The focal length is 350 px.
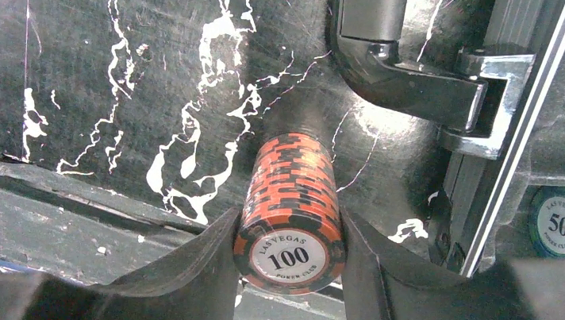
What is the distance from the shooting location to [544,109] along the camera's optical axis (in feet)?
0.36

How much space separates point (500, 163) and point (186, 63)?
0.13 metres

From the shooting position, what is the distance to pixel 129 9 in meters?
0.15

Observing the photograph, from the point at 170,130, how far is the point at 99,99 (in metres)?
0.04

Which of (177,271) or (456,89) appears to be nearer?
(177,271)

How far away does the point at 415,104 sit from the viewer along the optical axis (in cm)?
12.5

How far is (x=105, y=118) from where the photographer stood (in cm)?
17.2

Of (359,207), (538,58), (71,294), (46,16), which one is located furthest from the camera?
(359,207)

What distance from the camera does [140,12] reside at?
0.15 meters

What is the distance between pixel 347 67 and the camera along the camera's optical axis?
0.443ft

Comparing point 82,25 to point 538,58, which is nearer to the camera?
point 538,58

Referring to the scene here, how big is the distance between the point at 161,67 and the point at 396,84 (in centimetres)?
10.2

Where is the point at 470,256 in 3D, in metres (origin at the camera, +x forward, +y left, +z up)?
(0.135, -0.076, -0.039)

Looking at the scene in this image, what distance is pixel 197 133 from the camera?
0.17 m

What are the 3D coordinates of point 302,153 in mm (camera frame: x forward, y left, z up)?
(151, -9, 3)

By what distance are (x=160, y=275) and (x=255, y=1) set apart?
112 millimetres

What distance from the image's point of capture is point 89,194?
20.0 centimetres

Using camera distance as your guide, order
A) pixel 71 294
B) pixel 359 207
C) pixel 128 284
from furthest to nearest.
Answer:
pixel 359 207
pixel 128 284
pixel 71 294

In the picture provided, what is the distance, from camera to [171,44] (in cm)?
15.2

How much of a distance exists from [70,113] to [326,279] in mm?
145

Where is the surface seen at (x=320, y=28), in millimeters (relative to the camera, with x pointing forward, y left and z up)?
(144, -16, 55)

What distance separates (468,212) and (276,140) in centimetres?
8.9
